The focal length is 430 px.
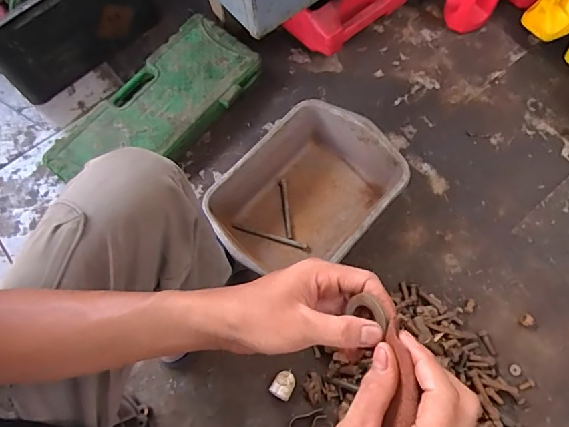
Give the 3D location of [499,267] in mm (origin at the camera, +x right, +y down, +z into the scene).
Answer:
(420, 105, 837)

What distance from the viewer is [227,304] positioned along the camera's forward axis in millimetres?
313

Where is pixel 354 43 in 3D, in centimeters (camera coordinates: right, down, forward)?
(17.0, -41.6, 104.6)

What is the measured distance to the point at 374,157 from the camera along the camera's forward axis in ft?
2.79

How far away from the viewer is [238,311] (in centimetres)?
30.8

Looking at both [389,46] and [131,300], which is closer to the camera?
[131,300]

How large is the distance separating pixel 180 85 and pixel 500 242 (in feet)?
2.43

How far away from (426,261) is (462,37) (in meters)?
0.57

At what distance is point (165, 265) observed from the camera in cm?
45.2

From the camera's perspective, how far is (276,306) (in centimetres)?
29.9

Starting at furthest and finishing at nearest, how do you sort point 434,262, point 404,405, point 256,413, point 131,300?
point 434,262, point 256,413, point 131,300, point 404,405

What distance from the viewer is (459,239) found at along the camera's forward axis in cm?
85.4

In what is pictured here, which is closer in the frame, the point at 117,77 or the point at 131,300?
the point at 131,300

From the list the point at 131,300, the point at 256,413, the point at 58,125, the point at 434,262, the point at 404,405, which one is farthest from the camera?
the point at 58,125

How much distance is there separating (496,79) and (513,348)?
597 mm

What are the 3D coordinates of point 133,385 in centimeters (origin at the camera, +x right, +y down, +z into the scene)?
(-26.9, 30.7, 76.7)

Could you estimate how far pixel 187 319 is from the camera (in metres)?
0.32

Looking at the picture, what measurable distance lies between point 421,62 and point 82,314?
0.95 m

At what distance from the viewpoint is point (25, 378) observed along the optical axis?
1.114ft

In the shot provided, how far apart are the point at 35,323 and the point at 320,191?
66.5 cm

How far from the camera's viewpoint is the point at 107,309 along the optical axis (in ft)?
1.07

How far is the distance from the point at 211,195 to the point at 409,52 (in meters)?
0.61

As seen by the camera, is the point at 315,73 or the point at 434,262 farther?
the point at 315,73
